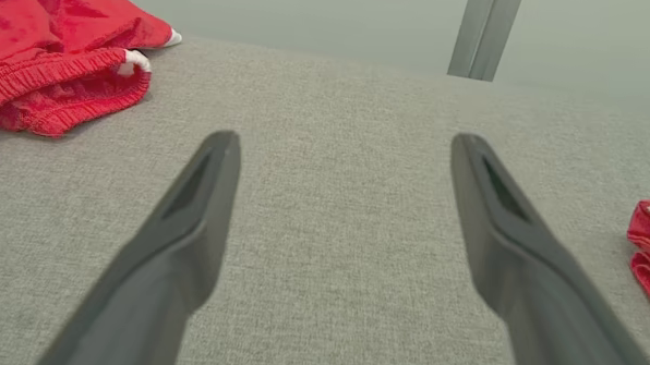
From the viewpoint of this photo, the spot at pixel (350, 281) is 267 millimeters away.
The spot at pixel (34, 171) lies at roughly 302 millimeters from the camera.
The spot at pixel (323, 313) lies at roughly 252 millimeters from the camera.
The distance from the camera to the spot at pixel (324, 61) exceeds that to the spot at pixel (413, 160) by 131 millimeters.
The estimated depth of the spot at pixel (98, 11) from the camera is 409 millimeters.
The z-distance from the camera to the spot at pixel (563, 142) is 408 millimeters.
